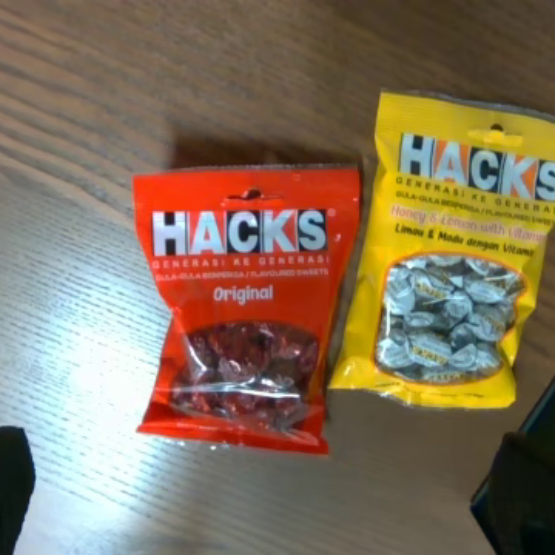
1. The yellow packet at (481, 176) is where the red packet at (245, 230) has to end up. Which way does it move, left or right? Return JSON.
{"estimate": "right"}
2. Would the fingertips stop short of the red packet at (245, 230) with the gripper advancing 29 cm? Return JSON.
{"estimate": false}
